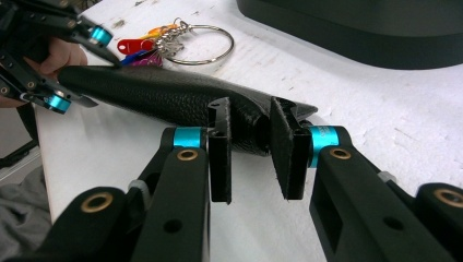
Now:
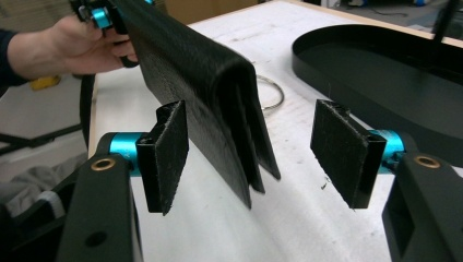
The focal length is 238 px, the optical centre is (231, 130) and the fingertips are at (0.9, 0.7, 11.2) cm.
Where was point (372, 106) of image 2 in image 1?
[324, 25]
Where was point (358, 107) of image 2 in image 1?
[312, 31]
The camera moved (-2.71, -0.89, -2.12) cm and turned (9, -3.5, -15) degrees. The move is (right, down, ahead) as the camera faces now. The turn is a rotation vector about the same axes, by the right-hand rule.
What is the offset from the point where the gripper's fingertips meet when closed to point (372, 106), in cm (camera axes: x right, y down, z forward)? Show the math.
Same point in image 1: (324, 25)
Lens distortion: small
Corrected for the turn = (324, 25) rotated by (-9, 3.5, 15) degrees = (355, 93)
Parallax in x = 355 − 372 = -17 px
Pixels from centre = 355 − 231 = 124 px
Depth = (focal length × move right − pixels from centre × move ahead) ÷ parallax = (238 × (-2.71) − 124 × (-2.12)) ÷ (-17) = (-644.98 − (-262.88)) ÷ (-17) = -382.1 ÷ (-17) = 22.5 cm
Right of the camera ≈ 13.5 cm
Down from the camera ≈ -2.3 cm
From the fingertips = (right, down, depth) − fingertips = (13.5, -2.3, 22.5) − (0.9, 0.7, 11.2) = (12.6, -3.0, 11.3) cm
Between the fingers? no
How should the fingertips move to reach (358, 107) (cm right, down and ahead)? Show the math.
Same point in image 1: (312, 31)
Lens distortion: small
Corrected for the turn = (312, 31) rotated by (-9, 3.5, 15) degrees = (342, 95)
Parallax in x = 342 − 358 = -16 px
Pixels from centre = 342 − 231 = 111 px
Depth = (focal length × move right − pixels from centre × move ahead) ÷ parallax = (238 × (-2.71) − 111 × (-2.12)) ÷ (-16) = (-644.98 − (-235.32)) ÷ (-16) = -409.66 ÷ (-16) = 25.6 cm
Right of the camera = (x − centre x) × depth ÷ focal length = (358 − 231) × 25.6 ÷ 238 = 13.7 cm
Down from the camera = (y − centre y) × depth ÷ focal length = (107 − 130) × 25.6 ÷ 238 = -2.5 cm
From the fingertips = (right, down, depth) − fingertips = (13.7, -2.5, 25.6) − (0.9, 0.7, 11.2) = (12.8, -3.2, 14.4) cm
Between the fingers? no
